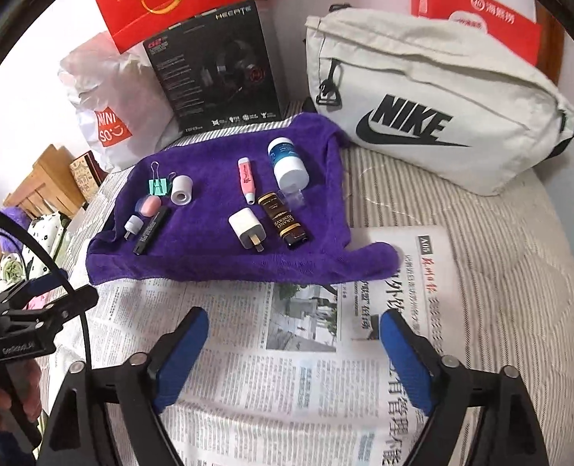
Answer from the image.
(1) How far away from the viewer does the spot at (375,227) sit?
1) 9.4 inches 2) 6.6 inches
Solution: 1
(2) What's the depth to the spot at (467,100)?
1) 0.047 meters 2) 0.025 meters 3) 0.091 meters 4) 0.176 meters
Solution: 4
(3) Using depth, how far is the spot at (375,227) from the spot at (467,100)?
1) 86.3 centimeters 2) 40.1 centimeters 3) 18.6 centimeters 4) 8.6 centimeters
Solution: 3
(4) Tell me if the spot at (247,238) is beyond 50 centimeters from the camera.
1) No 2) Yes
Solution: 1
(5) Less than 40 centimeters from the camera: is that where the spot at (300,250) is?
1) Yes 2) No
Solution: 1
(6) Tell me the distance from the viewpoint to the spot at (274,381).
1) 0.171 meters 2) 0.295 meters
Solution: 1
